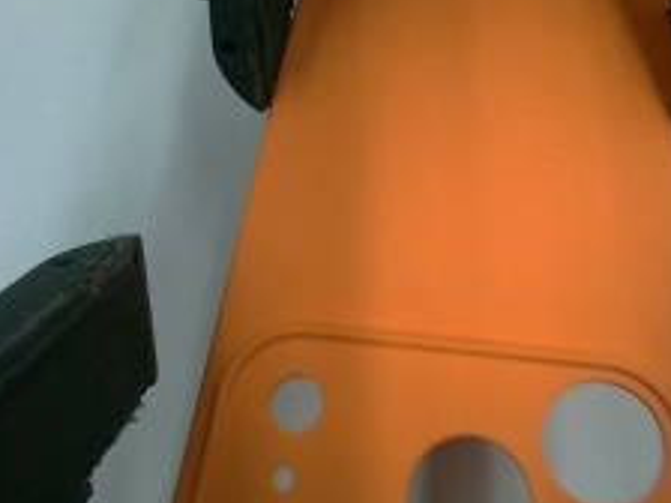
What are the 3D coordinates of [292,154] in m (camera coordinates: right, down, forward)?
(-0.006, -0.014, 0.097)

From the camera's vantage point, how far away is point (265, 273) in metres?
0.088

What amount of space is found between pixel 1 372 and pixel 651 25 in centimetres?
10.4

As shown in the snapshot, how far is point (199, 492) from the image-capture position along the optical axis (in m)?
0.078

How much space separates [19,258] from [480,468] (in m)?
0.151

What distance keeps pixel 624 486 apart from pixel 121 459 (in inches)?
5.22

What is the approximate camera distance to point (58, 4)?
0.828 ft

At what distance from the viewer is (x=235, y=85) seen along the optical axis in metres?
0.102

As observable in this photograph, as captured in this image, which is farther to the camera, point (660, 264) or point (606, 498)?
point (606, 498)

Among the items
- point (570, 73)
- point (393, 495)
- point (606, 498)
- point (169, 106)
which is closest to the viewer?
point (393, 495)

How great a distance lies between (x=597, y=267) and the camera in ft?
0.276

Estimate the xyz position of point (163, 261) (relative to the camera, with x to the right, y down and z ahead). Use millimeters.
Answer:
(-51, 3, 205)

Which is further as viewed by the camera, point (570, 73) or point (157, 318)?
point (157, 318)

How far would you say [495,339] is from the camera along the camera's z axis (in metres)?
0.081

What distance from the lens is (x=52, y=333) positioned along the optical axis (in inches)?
3.23

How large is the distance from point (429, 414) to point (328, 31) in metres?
0.066

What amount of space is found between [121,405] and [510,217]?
6.2 cm

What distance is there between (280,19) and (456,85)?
3.0 centimetres

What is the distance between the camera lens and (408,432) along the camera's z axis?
7.7cm

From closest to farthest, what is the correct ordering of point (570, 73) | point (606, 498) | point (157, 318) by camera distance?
point (570, 73) → point (606, 498) → point (157, 318)

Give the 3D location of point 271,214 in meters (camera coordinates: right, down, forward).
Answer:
(-0.009, -0.005, 0.093)

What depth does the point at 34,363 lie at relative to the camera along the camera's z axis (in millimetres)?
79

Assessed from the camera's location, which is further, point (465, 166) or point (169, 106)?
point (169, 106)
